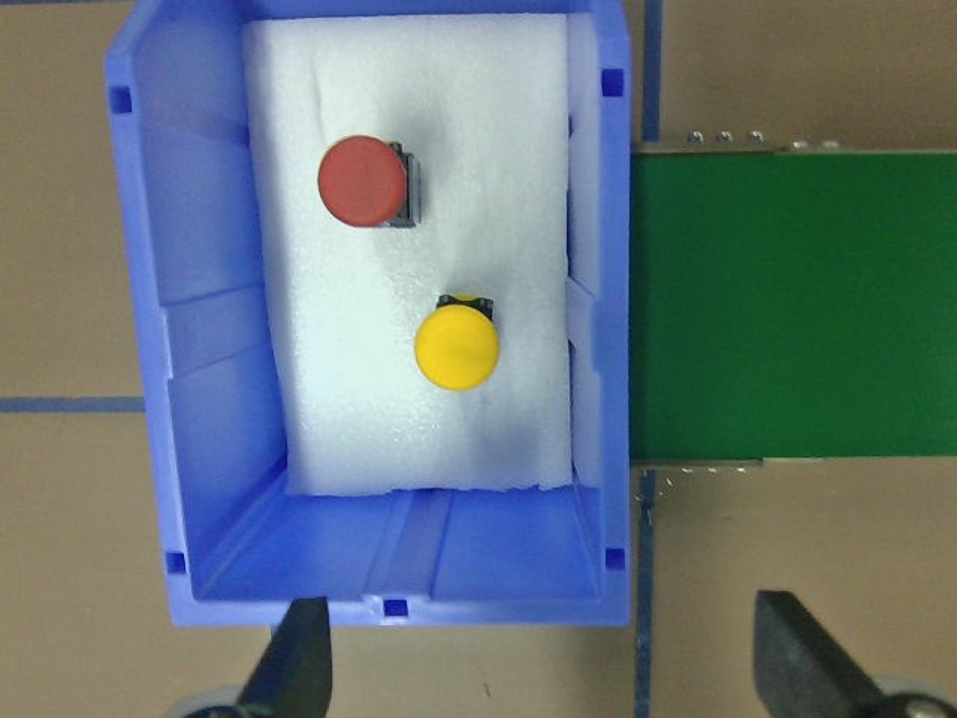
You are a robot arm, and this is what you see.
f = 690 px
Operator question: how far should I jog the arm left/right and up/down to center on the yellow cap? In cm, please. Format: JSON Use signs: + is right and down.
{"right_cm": -2.5, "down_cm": -4.9}
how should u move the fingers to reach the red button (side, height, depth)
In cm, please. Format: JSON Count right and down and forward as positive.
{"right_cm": -6.2, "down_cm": -11.9, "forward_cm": 12.9}
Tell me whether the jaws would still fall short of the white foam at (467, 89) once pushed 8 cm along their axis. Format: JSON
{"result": true}
